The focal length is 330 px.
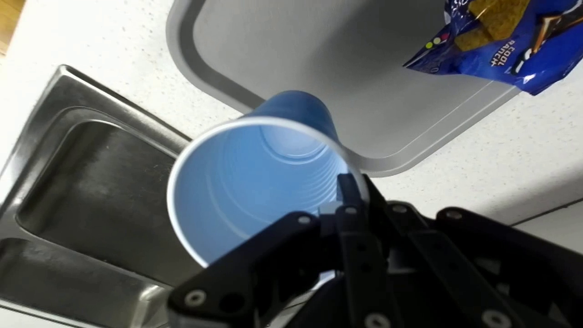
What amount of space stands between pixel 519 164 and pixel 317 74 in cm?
26.4

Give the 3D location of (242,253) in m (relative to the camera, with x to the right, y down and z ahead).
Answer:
(-0.016, 0.028, 0.103)

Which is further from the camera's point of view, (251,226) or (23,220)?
(23,220)

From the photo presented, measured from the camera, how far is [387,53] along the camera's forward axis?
301 mm

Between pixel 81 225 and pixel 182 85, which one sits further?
pixel 81 225

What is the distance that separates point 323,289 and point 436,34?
0.879 feet

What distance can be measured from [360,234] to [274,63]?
0.798 feet

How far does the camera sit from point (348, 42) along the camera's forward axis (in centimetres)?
29.6

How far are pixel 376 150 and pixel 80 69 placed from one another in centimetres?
32.0

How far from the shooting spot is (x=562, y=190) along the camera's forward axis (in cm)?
41.6

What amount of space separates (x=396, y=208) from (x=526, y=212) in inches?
16.76

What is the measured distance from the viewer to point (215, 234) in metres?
0.177

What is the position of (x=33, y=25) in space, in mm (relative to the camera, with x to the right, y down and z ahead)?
(-233, -124, 300)

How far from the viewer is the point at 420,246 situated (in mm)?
97

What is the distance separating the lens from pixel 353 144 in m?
0.380

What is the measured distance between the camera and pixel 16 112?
1.217 feet

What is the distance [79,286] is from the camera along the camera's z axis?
72.1 centimetres

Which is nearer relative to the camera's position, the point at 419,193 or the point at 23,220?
the point at 419,193

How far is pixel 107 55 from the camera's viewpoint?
0.318 metres

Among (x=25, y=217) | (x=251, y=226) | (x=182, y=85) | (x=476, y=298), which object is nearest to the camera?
(x=476, y=298)

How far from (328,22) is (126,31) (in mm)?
180

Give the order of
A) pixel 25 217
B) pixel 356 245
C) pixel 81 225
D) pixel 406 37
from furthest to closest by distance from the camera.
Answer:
1. pixel 81 225
2. pixel 25 217
3. pixel 406 37
4. pixel 356 245

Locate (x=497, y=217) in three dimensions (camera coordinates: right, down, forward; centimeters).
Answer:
(28.0, 7.3, 46.0)
